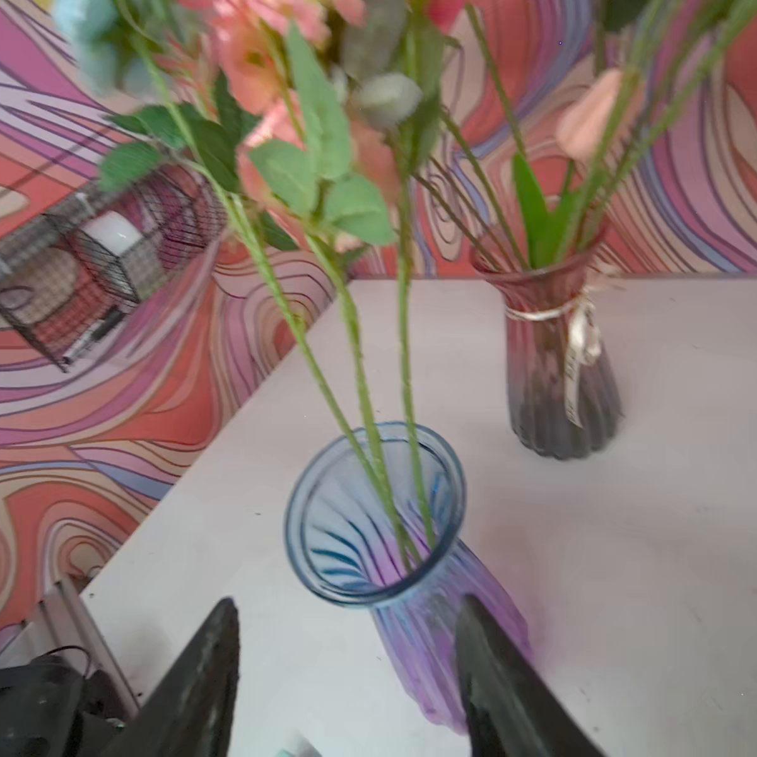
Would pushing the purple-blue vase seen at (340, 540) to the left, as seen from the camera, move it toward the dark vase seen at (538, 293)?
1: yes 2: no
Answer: 2
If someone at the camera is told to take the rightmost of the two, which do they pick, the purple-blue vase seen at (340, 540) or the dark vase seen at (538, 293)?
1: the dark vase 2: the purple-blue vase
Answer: 1
